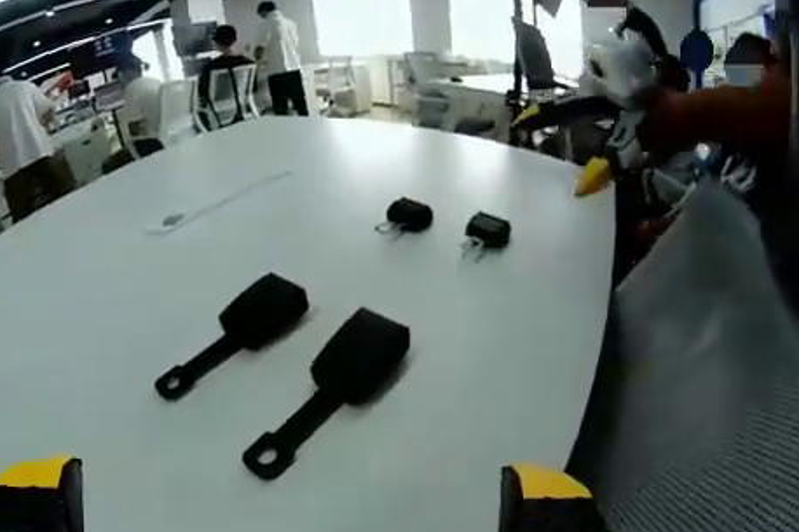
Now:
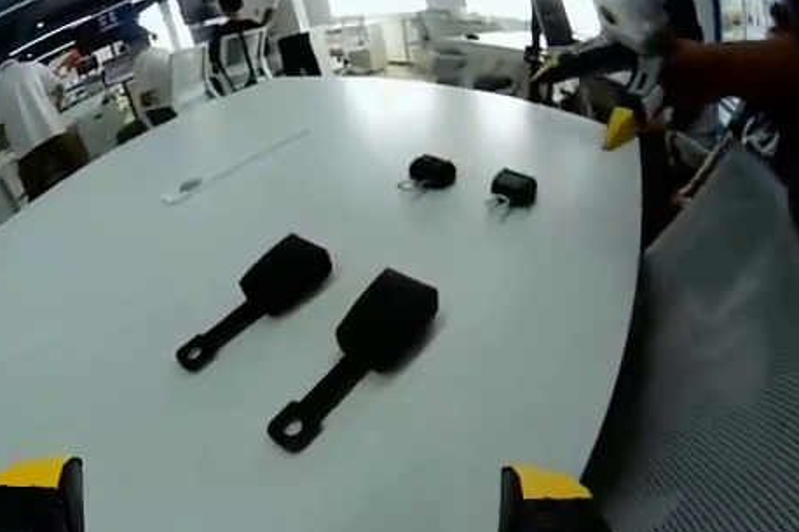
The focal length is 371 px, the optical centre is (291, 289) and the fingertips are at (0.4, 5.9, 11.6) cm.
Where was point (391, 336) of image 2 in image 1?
[364, 372]
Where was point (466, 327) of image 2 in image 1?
[438, 363]
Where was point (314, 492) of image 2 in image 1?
[289, 520]
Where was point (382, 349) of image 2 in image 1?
[356, 384]
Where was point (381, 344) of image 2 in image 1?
[354, 379]
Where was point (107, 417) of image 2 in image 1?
[86, 440]
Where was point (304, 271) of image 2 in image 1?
[281, 308]
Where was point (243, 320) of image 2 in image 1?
[221, 353]
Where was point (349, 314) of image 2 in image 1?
[324, 350]
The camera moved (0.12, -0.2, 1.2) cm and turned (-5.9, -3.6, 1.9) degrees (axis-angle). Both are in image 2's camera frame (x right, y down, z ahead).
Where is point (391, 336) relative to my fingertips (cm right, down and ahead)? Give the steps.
Same point in image 1: (364, 372)
Lens distortion: small
Without the rotation = (364, 372) rotated by (5.9, 3.6, -1.9) degrees = (389, 331)
Disparity in y = 331 - 336 = -5 px, too small to triangulate
Depth ≈ 24.7 cm
Right of the camera ≈ 6.9 cm
Down from the camera ≈ 3.3 cm
Offset = (right, down, depth) - fingertips = (6.9, 3.3, 24.7) - (0.4, 5.9, 11.6) = (6.5, -2.6, 13.1) cm
Between the fingers? no
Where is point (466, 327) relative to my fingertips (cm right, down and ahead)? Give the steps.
Same point in image 1: (438, 363)
Lens distortion: small
Without the rotation = (438, 363) rotated by (5.9, 3.6, -1.9) degrees = (465, 320)
Disparity in y = 320 - 327 = -7 px, too small to triangulate
Depth ≈ 27.1 cm
Right of the camera ≈ 13.9 cm
Down from the camera ≈ 3.0 cm
Offset = (right, down, depth) - fingertips = (13.9, 3.0, 27.1) - (0.4, 5.9, 11.6) = (13.5, -2.9, 15.5) cm
Between the fingers? no
